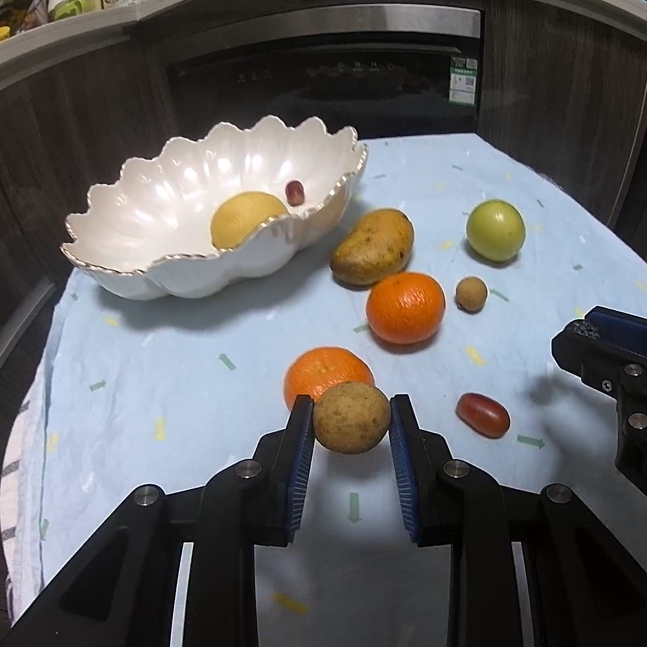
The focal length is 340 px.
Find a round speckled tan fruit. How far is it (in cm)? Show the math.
Position in the image: (350, 417)
Endpoints: (313, 417), (389, 417)
Size in the image = 389 - 313 = 76 px
Physical size ~ 2.5 cm
Depth = focal length * physical size / size in the image = 340 * 2.5 / 76 = 11.2 cm
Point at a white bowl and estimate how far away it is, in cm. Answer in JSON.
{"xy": [142, 238], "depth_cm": 29.5}
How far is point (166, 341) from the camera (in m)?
0.217
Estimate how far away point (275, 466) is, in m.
0.079
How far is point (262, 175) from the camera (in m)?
0.360
